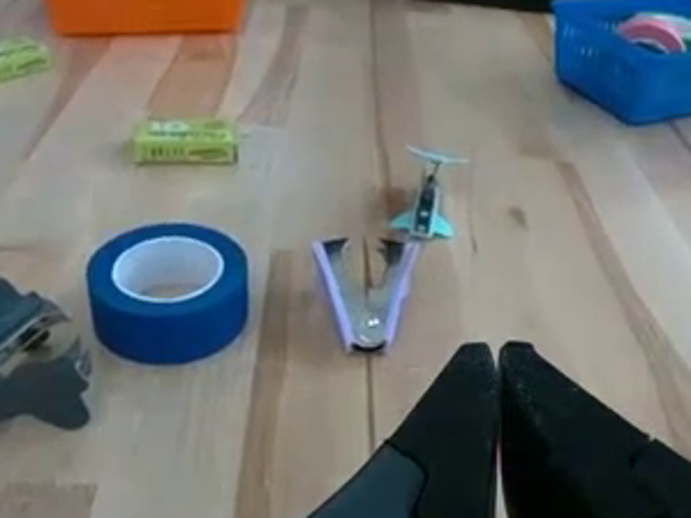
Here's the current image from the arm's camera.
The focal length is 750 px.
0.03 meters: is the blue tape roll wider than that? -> Yep
